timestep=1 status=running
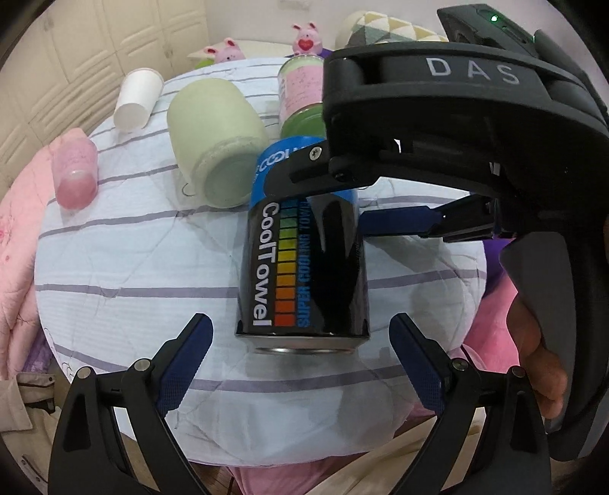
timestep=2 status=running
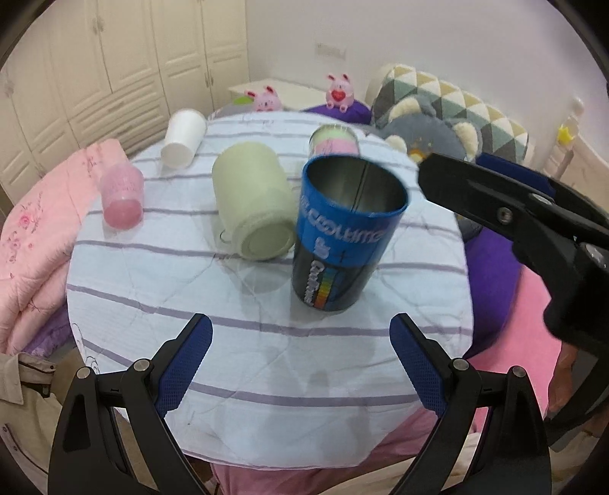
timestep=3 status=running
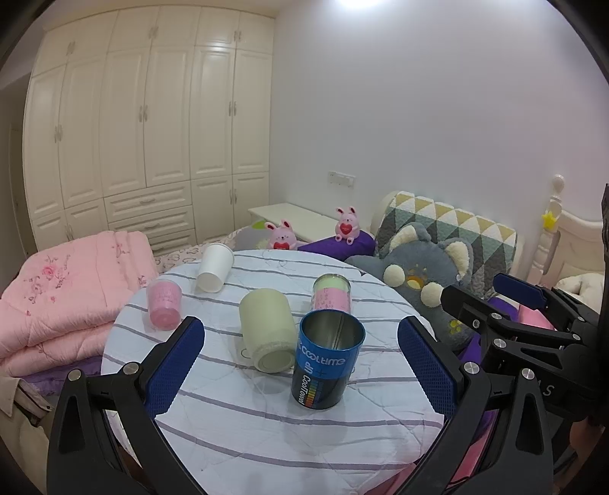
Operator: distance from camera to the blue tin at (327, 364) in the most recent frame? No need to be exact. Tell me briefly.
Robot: Maybe 0.20 m.
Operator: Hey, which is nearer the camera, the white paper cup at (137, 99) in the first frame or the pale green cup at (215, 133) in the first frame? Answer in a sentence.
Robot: The pale green cup is nearer the lens.
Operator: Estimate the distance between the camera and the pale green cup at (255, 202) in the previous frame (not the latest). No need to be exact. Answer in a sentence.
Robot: The pale green cup at (255, 202) in the previous frame (not the latest) sits about 0.18 m away.
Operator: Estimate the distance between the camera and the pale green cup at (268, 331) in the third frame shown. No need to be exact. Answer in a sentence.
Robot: It's roughly 0.27 m from the lens.
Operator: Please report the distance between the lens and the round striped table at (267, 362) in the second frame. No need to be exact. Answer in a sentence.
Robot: It's about 0.16 m away.
